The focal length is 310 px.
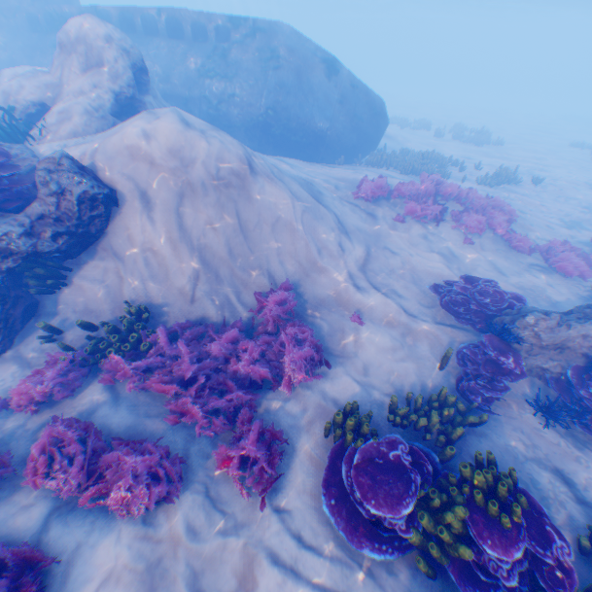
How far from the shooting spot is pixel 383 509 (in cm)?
454

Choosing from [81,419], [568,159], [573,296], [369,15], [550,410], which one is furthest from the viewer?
[369,15]

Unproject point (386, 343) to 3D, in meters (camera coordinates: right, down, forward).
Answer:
(2.25, 1.18, 7.75)

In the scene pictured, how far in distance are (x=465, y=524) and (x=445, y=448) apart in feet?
3.76

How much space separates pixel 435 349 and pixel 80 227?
8854 millimetres

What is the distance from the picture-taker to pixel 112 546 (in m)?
4.55

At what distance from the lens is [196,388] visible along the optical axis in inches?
252

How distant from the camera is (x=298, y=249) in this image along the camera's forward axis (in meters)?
8.66

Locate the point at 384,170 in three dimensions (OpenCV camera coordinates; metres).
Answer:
(5.09, -7.23, 17.72)

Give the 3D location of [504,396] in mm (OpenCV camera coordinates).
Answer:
(4555, 2184, 6813)

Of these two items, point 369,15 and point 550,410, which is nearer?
point 550,410

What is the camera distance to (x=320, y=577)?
4425 mm

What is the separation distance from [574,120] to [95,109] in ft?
191

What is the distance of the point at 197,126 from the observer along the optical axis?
8121mm

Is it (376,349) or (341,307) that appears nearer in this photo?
(376,349)

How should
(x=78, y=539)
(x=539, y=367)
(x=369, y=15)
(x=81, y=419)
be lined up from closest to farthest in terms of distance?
(x=78, y=539) → (x=81, y=419) → (x=539, y=367) → (x=369, y=15)

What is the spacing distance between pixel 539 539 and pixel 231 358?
219 inches

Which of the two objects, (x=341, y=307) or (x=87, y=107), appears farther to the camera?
(x=87, y=107)

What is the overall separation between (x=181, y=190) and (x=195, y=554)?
6.99m

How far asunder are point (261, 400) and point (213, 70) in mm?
16691

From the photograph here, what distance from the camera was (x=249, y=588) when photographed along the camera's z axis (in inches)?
169

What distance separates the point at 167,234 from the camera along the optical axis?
24.3 feet

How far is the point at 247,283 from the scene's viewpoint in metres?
8.11
